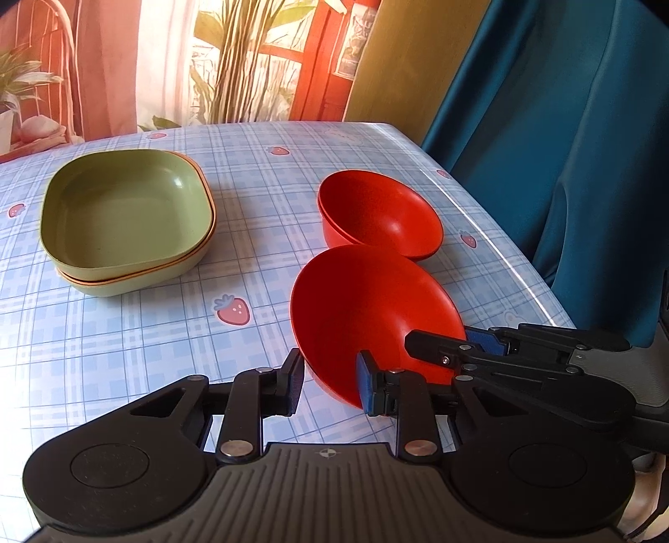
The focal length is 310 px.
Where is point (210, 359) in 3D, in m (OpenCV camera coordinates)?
(-0.074, 0.049, 0.185)

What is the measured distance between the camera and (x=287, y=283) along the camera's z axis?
24.0 centimetres

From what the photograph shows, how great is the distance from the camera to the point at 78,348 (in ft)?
0.52

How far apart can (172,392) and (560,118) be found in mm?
489

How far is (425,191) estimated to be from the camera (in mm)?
392

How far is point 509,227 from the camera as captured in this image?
1.350 ft

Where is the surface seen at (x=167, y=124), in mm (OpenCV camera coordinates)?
(-266, -260, 424)

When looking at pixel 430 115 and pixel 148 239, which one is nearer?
pixel 148 239

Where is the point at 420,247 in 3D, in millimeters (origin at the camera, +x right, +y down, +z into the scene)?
(83, -31, 270)

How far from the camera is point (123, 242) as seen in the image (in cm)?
21.5

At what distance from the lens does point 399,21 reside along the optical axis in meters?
0.41

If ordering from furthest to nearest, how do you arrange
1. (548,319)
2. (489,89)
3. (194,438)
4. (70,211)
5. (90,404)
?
(489,89), (548,319), (70,211), (90,404), (194,438)

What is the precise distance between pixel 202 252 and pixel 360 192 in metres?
0.16

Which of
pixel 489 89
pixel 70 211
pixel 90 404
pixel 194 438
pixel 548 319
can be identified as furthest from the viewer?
pixel 489 89

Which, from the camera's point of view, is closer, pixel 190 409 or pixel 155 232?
pixel 190 409

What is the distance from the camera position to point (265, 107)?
18.10 inches

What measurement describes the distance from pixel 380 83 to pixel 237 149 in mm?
364

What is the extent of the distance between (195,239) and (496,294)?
0.982ft

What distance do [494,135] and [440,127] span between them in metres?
0.22

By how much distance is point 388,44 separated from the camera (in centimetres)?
45.6

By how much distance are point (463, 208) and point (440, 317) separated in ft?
0.83

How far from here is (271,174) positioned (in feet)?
1.07

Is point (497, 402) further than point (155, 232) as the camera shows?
No
